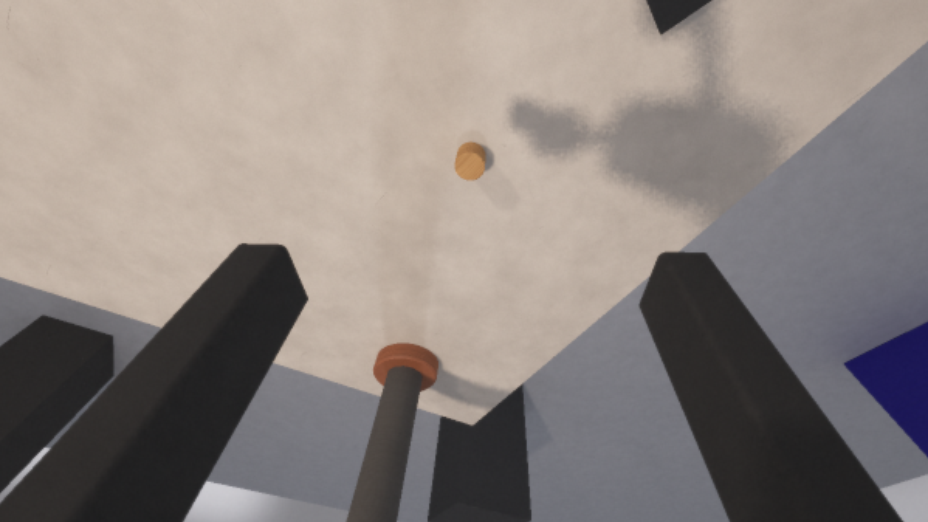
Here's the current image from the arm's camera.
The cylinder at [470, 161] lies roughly 22 cm from the fingertips.
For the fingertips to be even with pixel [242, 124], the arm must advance 23 cm.
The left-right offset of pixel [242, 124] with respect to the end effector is 22 cm left.
